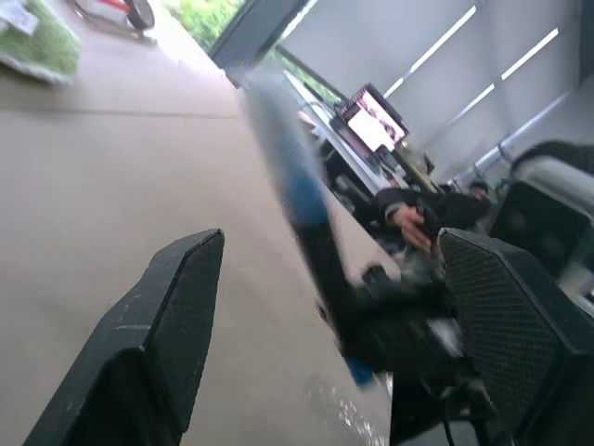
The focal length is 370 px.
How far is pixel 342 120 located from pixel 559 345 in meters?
1.564

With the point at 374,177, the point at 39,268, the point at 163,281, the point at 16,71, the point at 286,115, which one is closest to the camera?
the point at 163,281

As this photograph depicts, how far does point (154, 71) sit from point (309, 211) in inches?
18.53

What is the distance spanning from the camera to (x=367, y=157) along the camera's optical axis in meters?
1.475

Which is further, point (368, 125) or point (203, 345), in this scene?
point (368, 125)

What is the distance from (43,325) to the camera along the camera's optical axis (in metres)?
0.178

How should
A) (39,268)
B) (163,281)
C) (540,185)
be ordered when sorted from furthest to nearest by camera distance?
(39,268) → (540,185) → (163,281)

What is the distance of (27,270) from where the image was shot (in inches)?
7.47

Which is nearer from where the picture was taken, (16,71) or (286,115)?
(286,115)

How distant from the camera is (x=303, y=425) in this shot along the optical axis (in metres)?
0.258

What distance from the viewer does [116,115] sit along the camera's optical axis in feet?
1.155

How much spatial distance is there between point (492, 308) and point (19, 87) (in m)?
0.358

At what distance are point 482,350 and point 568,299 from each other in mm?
22

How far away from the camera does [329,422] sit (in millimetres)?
279

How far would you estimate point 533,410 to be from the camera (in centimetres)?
6.6

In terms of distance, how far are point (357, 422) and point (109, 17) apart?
553 mm

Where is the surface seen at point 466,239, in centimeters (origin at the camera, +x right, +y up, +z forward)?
(4.3, -0.4, 9.3)

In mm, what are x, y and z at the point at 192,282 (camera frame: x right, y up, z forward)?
(-22, -12, 77)

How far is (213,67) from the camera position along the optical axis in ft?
2.319

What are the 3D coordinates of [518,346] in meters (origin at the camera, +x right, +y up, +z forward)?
(0.042, -0.023, 0.069)

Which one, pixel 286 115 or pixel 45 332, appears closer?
pixel 286 115

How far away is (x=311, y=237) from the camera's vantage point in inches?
4.69

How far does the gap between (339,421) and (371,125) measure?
141.5cm
